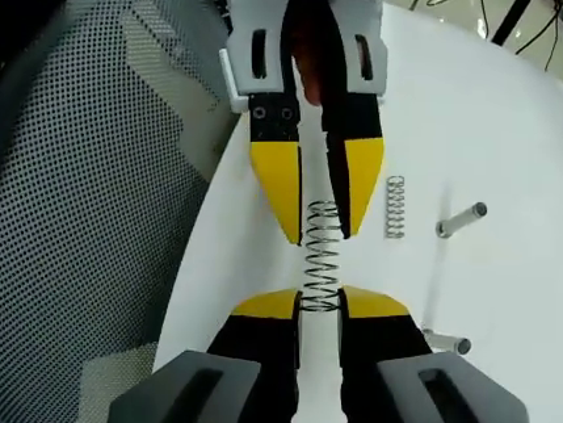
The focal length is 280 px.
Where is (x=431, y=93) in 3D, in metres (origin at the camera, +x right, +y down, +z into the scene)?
(0.170, -0.130, 0.263)

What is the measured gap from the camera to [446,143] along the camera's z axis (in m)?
0.242

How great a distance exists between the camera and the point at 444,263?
0.673 feet

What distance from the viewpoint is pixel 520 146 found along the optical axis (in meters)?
0.240

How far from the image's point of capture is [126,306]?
0.203 m

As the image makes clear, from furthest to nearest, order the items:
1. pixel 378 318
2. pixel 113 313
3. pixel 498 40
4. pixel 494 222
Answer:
pixel 498 40, pixel 494 222, pixel 113 313, pixel 378 318

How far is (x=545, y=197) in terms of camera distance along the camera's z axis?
0.218 m

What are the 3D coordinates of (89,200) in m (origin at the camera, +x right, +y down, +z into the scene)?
(-0.138, -0.002, 0.166)

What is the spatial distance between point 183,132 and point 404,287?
226 millimetres

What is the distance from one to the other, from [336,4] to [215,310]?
0.217m

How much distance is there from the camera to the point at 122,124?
6.87 inches

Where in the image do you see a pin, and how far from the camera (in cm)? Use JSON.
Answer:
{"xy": [459, 220], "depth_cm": 18.1}

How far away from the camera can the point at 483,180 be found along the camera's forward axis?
0.228 m

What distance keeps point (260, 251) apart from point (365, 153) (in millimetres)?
119

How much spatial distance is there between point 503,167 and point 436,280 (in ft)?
0.515

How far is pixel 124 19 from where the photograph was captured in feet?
0.461

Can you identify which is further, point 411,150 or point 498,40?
point 498,40

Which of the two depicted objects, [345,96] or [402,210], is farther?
[402,210]

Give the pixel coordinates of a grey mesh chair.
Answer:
[91,160]
